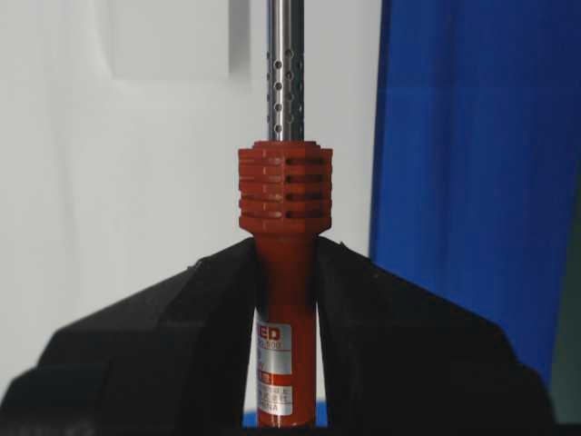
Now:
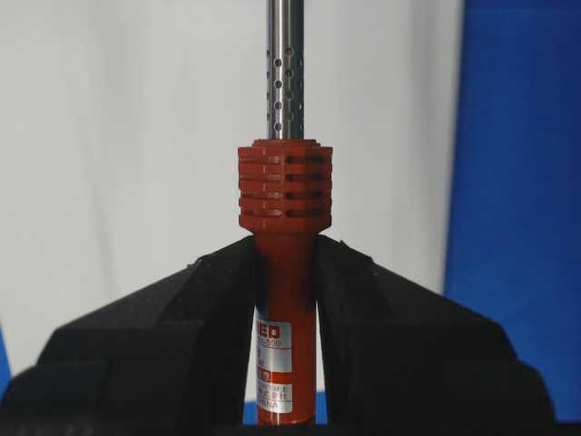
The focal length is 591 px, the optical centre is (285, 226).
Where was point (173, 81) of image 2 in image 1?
[139, 136]
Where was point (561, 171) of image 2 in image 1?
[473, 211]
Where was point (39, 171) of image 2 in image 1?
[20, 212]
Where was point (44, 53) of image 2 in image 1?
[28, 112]
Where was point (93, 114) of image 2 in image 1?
[69, 164]
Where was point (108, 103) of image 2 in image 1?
[82, 154]
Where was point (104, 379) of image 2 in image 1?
on the gripper
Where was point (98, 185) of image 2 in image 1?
[72, 224]
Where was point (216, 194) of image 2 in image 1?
[175, 232]
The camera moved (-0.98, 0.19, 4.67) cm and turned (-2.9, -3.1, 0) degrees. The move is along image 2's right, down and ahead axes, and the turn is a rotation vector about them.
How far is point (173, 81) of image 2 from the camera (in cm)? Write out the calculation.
Same point in image 1: (139, 136)
Lens distortion: small
Without the rotation = (139, 136) rotated by (2.9, 3.1, 0) degrees = (171, 106)
Disparity in y = 106 − 81 = 25 px
Pixels from centre = 106 − 226 = -120 px
Depth = (focal length × move down − pixels from centre × move ahead) ÷ disparity = (591 × 0.19 − (-120) × 4.67) ÷ 25 = (112.29 − (-560.4)) ÷ 25 = 672.69 ÷ 25 = 26.9 cm
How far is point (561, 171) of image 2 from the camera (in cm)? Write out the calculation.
Same point in image 1: (473, 211)
Lens distortion: small
Without the rotation = (473, 211) rotated by (2.9, 3.1, 0) degrees = (509, 180)
Disparity in x = 509 − 561 = -52 px
Pixels from centre = 509 − 285 = 224 px
Depth = (focal length × move right − pixels from centre × move ahead) ÷ disparity = (591 × (-0.98) − 224 × 4.67) ÷ (-52) = (-579.18 − 1046.08) ÷ (-52) = -1625.26 ÷ (-52) = 31.3 cm
